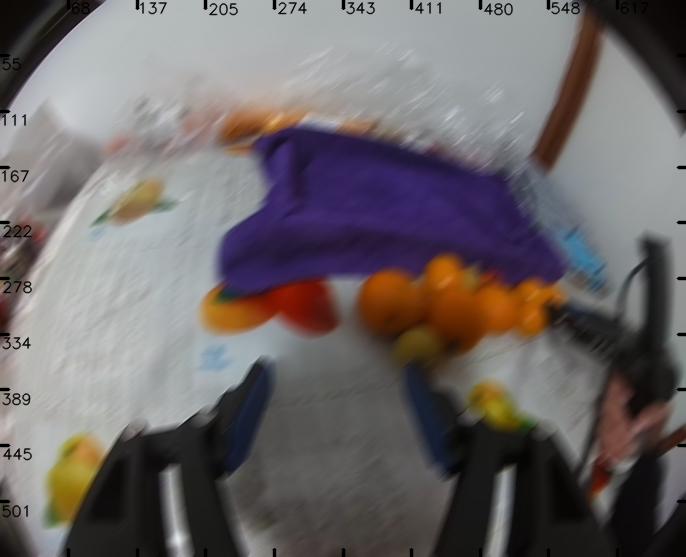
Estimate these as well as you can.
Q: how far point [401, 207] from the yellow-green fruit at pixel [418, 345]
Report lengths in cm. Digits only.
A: 16.9
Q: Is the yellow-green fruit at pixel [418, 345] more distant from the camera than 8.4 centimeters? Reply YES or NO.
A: YES
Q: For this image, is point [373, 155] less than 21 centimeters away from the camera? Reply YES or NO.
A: NO
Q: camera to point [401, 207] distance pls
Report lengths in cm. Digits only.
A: 25.5
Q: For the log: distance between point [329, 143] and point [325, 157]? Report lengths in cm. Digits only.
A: 2.2
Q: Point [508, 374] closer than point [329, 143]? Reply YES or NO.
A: YES
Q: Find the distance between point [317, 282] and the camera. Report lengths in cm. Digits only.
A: 17.5
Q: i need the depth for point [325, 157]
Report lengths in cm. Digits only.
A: 28.7
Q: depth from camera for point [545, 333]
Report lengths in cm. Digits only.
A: 20.0
